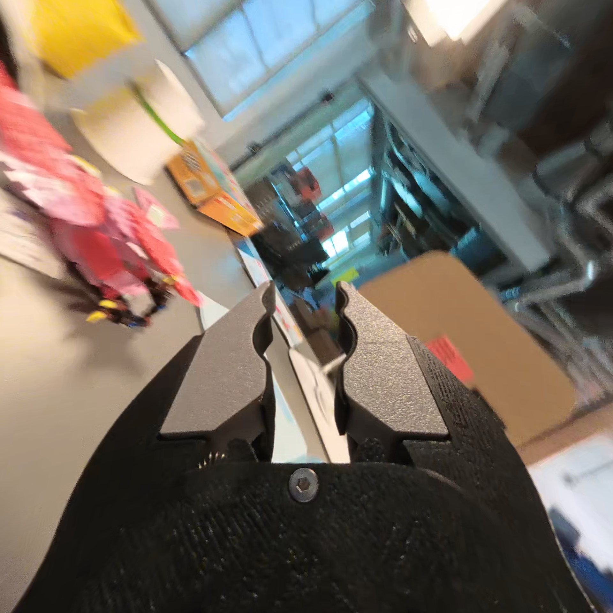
How far is the desk at pixel 49,365 from me, looking through this camera?
Answer: Depth: 13cm.
Give the depth of the spot at pixel 594,17 relative to the camera.
Answer: About 141cm from the camera.
As seen in the photo, which lies farther from the camera: the spot at pixel 344,62 or the spot at pixel 238,341?
Answer: The spot at pixel 344,62 is further.
From this vantage point, how far off is the spot at pixel 565,113?
Answer: It's roughly 215cm from the lens.
Distance of the spot at pixel 10,447 relative to the desk at pixel 49,365?
Answer: Somewhere around 4cm.
For the log: distance between the spot at pixel 594,17 and the spot at pixel 344,62?
Answer: ~236cm
Looking at this photo, what's the depth of the spot at pixel 10,447?
Answer: The spot at pixel 10,447 sits about 10cm away.
Between the spot at pixel 499,36 and the spot at pixel 210,34, how far is it?
Answer: Just about 244cm.
